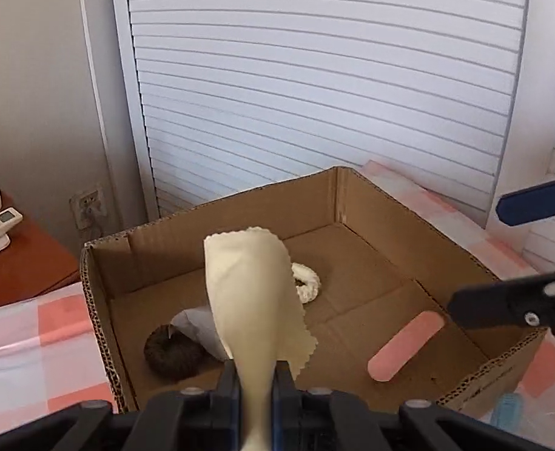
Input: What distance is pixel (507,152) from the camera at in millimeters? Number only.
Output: 416
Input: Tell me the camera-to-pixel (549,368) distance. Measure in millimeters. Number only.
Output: 299
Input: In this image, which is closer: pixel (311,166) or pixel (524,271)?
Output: pixel (524,271)
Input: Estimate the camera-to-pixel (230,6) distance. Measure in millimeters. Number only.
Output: 619
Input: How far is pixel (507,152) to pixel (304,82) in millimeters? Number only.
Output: 294
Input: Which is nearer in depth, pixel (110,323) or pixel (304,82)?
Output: pixel (110,323)
